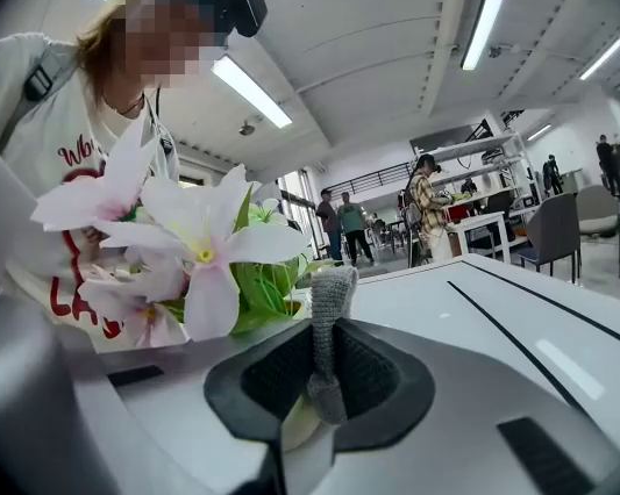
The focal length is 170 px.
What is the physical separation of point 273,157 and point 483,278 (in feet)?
12.930

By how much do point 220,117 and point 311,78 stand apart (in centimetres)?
135.4

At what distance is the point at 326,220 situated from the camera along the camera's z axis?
138.13 inches

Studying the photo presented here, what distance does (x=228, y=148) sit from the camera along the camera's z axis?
2.733 metres

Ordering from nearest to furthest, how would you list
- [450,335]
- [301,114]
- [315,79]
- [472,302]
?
[450,335] → [472,302] → [315,79] → [301,114]

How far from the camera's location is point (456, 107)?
2172 millimetres

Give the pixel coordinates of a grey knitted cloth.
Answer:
(328, 321)

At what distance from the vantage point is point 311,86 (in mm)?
1681

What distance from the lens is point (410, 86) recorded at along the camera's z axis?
1823 mm

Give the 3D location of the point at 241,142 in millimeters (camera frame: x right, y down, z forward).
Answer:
(-1228, -1803, 2669)

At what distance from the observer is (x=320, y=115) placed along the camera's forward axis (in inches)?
95.23

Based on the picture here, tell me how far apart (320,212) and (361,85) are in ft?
7.627

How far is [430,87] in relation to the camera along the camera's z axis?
5.555 ft

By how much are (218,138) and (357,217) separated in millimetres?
3138

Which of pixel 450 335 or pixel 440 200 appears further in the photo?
pixel 440 200

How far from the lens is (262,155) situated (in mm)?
3253

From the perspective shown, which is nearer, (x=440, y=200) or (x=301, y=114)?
(x=440, y=200)

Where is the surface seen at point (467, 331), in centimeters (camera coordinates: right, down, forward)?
(16.3, 9.4, 13.7)
